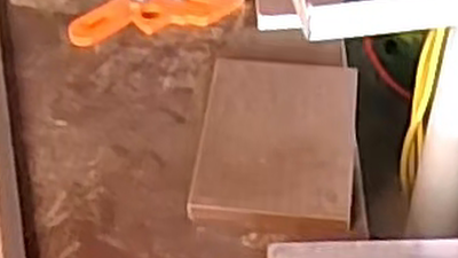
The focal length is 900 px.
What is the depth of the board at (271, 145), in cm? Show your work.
Edge pixels: (271, 62), (271, 229)
Actual size ≈ 15.6 cm
Size in the image = 229 − 62 = 167 px
Depth = focal length × actual size / size in the image = 900 × 15.6 / 167 = 84.1 cm
